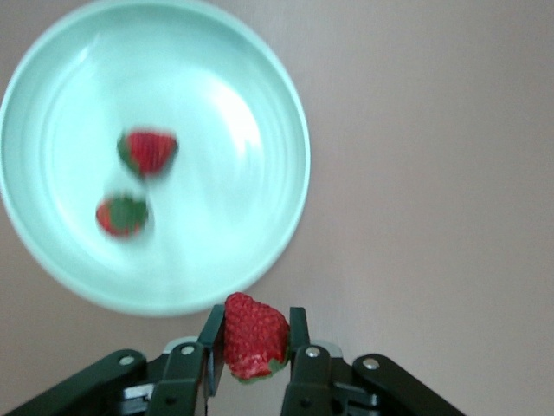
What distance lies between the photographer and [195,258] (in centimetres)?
23.7

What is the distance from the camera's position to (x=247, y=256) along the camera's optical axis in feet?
0.758

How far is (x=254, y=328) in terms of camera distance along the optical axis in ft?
0.429

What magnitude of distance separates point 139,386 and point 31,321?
0.643 ft

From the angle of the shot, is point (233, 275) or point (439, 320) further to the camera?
point (439, 320)

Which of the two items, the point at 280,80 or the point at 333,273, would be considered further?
the point at 333,273

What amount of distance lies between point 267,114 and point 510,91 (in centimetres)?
17.6

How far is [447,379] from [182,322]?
20.8 cm

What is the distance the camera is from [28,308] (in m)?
0.243

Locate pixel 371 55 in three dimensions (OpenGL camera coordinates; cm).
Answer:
(6.5, 11.0, -23.5)

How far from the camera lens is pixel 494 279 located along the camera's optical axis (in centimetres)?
25.1

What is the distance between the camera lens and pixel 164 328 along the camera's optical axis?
24.7 centimetres

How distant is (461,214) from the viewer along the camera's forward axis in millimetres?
247

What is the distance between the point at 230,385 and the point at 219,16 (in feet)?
0.839

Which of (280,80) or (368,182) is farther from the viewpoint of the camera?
(368,182)

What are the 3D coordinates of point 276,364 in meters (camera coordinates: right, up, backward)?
(-0.001, -0.057, -0.124)

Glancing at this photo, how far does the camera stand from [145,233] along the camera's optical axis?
236mm

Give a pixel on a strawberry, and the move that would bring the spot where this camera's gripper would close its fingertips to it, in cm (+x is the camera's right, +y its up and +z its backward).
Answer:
(254,335), offset (0.1, 1.5, 3.6)
